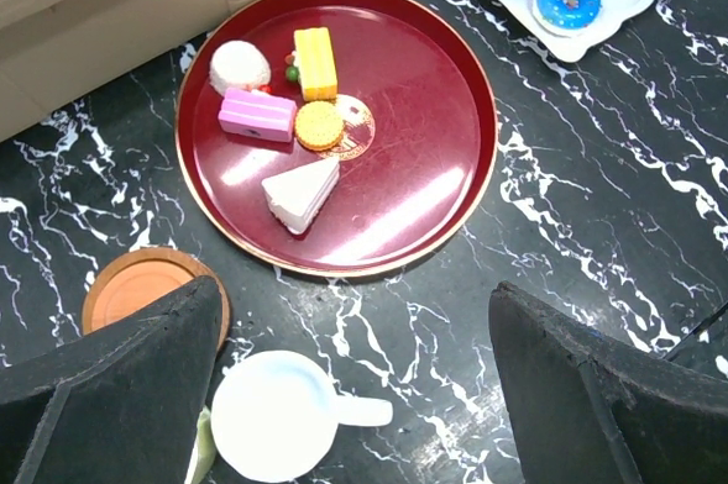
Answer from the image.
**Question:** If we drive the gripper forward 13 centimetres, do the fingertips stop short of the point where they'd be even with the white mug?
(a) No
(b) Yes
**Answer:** (a)

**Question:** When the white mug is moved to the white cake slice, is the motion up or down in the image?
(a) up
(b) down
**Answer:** (a)

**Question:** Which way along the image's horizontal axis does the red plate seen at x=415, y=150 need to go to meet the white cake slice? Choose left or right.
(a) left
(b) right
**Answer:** (a)

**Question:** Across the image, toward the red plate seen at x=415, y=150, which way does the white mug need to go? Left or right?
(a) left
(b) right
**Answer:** (b)

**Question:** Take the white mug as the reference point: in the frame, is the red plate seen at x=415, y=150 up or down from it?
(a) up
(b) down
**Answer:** (a)

